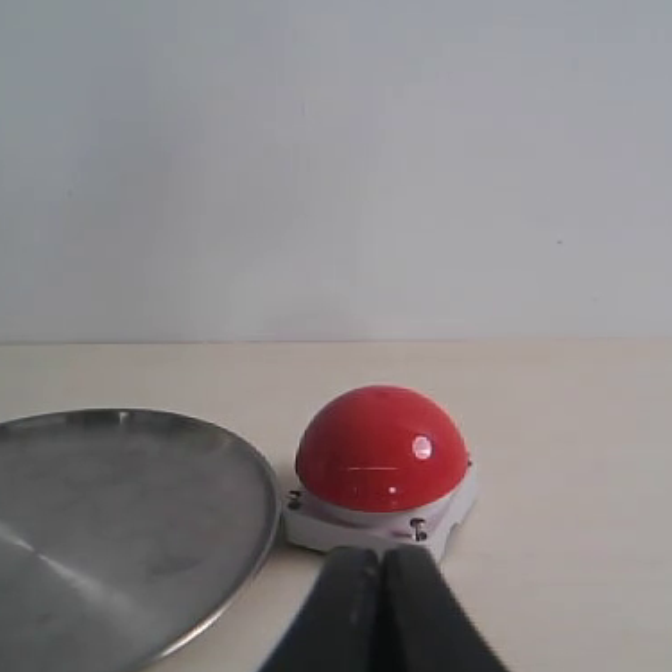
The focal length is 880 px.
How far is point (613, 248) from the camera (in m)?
0.678
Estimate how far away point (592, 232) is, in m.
0.673
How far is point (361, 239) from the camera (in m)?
0.689
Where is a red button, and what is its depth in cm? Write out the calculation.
Pixel: (380, 450)
Edge pixels: (300, 448), (465, 448)
Apparent span = 465 - 300 = 165 px
True span ≈ 8.8 cm
Distance from the camera = focal length * true span / apparent span = 880 * 8.8 / 165 = 46.9 cm
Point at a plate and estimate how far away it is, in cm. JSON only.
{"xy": [58, 549], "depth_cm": 48.7}
